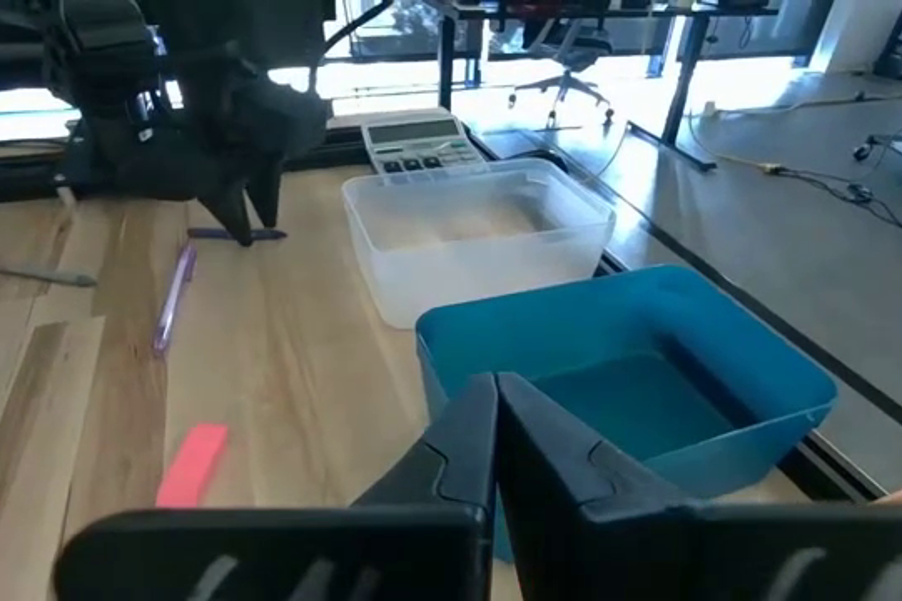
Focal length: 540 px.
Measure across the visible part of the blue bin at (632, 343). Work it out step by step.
Physical size ≈ 19.1 cm
Edge pixels: (441, 307), (821, 422)
Apparent size = sqrt((821 - 441)^2 + (422 - 307)^2) = 397 px
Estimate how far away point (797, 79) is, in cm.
433.0
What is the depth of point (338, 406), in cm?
32.1
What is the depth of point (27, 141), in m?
0.609
